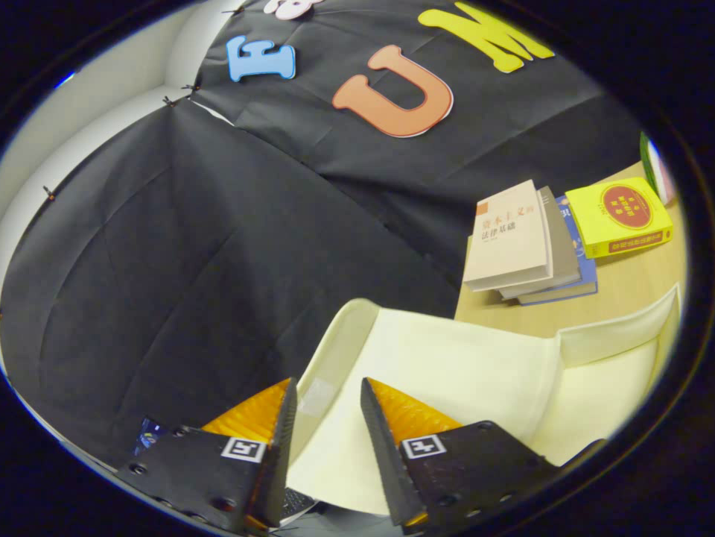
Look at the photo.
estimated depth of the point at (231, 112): 26.8 inches
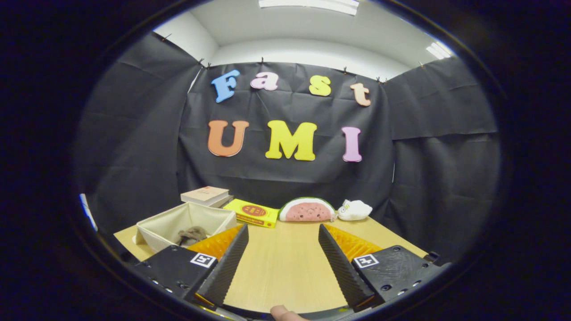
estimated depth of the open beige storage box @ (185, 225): 14.2 inches
